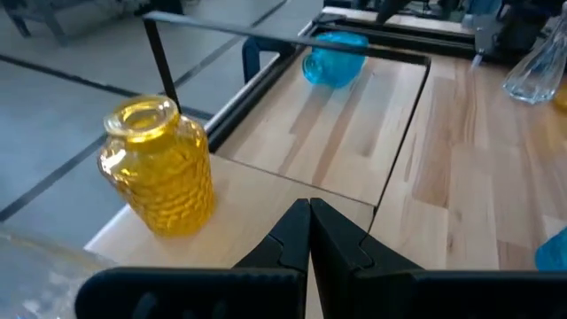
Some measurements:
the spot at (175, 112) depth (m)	0.188
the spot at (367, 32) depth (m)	0.595
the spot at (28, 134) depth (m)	1.789
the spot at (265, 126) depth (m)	0.404
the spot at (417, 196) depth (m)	0.314
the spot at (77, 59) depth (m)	2.514
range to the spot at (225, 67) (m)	2.346
